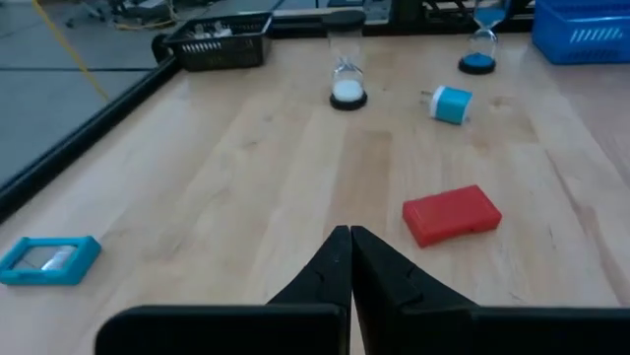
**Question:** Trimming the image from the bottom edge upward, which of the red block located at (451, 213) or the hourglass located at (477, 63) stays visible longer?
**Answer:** the hourglass

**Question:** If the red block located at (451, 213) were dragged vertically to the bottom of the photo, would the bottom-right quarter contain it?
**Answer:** yes

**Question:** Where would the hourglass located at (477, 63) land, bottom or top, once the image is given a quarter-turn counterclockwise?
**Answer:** top

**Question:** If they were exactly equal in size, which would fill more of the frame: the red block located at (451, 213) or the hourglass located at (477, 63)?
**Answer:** the red block

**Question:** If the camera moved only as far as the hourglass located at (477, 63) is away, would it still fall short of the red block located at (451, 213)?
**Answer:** no

